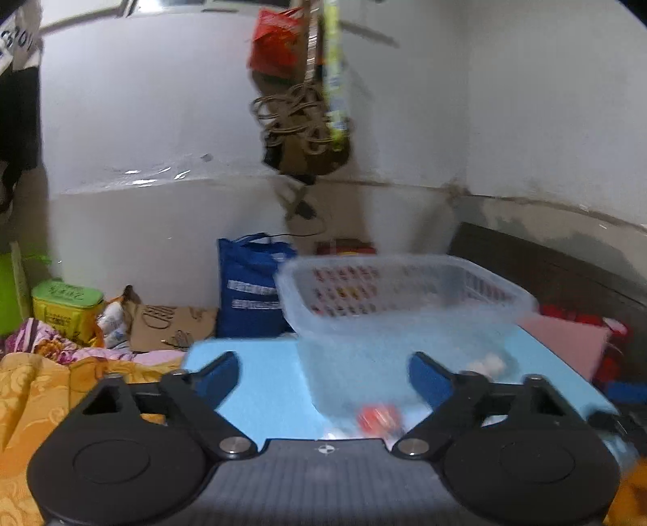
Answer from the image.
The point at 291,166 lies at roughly 33 inches from the camera.
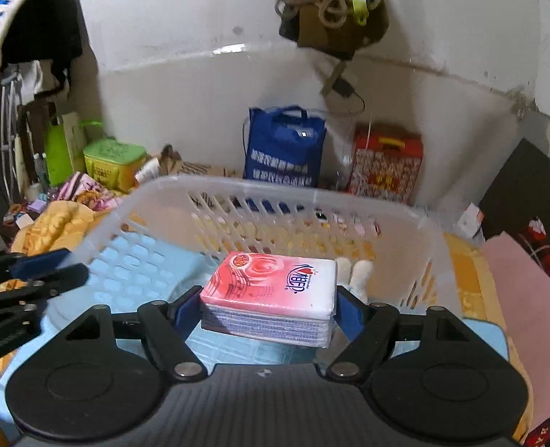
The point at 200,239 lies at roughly 12 inches from the camera.
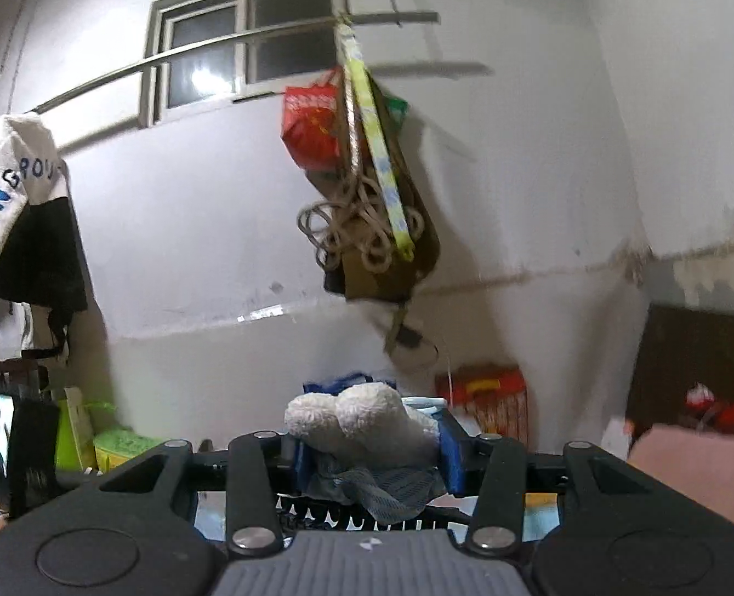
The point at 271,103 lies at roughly 45 inches from the camera.
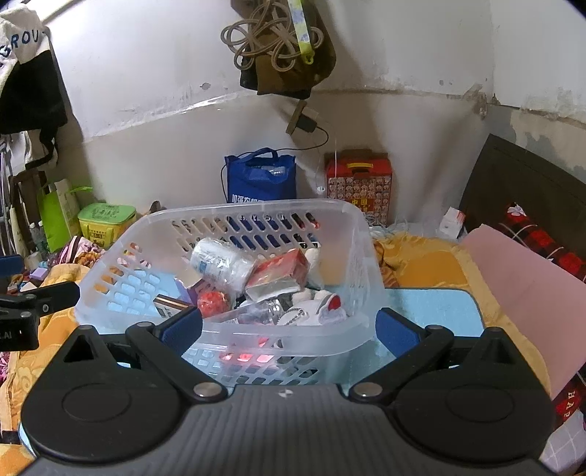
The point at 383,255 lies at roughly 33 inches from the camera.
